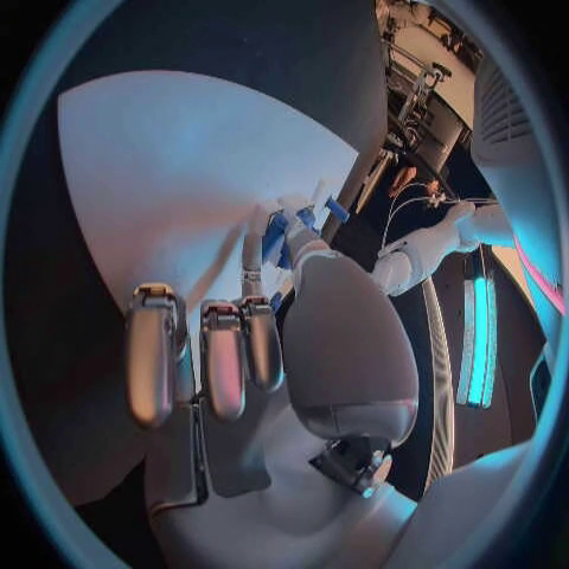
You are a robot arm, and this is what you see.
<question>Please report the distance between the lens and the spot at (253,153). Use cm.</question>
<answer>8.6cm, roughly.</answer>
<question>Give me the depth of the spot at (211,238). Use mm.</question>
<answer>That's 102mm.</answer>
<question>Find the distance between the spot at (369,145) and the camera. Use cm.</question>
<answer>About 30.7cm.</answer>
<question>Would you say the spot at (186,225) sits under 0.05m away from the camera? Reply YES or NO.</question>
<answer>NO</answer>
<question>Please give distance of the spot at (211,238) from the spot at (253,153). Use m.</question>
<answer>Somewhere around 0.053m.</answer>
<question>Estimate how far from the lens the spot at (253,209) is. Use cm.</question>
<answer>Around 12.0cm.</answer>
